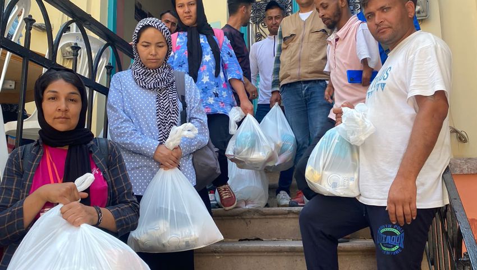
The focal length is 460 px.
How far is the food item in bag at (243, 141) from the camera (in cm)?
350.6
